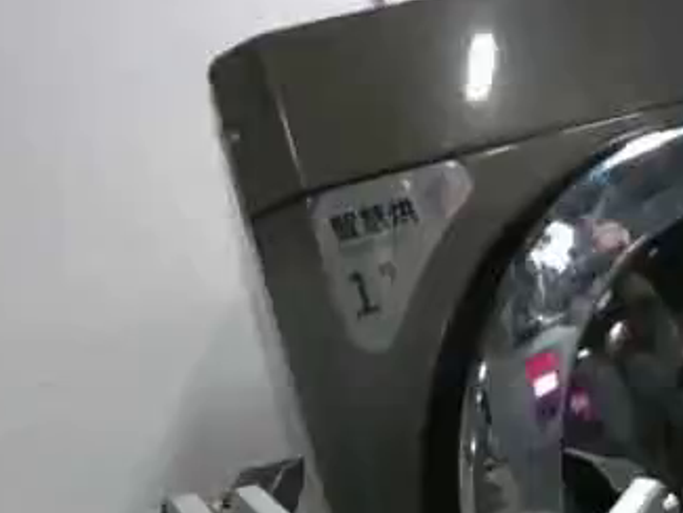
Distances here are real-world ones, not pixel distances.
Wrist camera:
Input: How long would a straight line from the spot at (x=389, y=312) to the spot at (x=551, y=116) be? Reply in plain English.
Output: The Euclidean distance from the spot at (x=389, y=312) to the spot at (x=551, y=116) measures 21.6cm.
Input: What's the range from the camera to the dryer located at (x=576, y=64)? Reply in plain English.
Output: The depth of the dryer located at (x=576, y=64) is 58.8cm.
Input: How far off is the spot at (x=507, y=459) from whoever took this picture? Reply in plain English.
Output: From the lens, the spot at (x=507, y=459) is about 47.9cm away.
